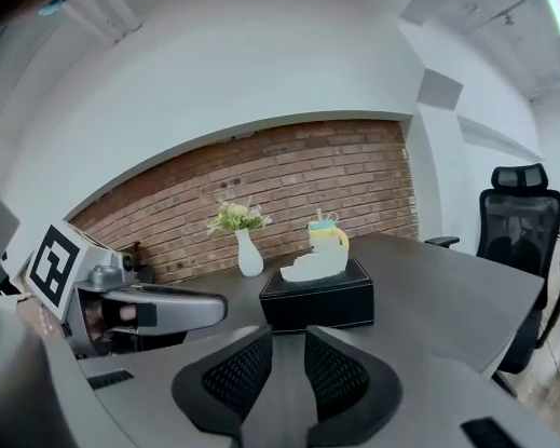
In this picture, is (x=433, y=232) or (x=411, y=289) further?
(x=433, y=232)

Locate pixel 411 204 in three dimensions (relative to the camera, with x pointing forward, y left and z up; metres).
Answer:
(0.876, -0.848, 0.151)

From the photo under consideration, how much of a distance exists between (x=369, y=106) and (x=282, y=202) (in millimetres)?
706

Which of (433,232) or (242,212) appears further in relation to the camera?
(433,232)

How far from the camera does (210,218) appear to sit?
0.847m

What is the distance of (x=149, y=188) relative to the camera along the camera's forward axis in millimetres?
814

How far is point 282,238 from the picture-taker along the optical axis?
0.866m

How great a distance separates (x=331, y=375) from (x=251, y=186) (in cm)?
85.2

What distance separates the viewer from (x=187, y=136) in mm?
678

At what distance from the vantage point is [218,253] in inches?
33.69

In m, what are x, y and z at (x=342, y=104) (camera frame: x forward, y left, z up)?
(0.706, -0.301, 0.613)

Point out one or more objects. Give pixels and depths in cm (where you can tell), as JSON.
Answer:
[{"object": "black office chair", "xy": [515, 218]}, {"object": "box", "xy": [317, 296], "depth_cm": 25.3}, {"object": "brick wall", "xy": [305, 172], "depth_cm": 85.5}]

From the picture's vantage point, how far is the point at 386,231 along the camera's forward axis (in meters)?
0.878

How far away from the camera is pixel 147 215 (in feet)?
2.701

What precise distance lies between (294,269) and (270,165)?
0.665m

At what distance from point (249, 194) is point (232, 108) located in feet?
1.400

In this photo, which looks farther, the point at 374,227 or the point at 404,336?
the point at 374,227

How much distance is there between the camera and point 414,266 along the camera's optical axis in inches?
15.24
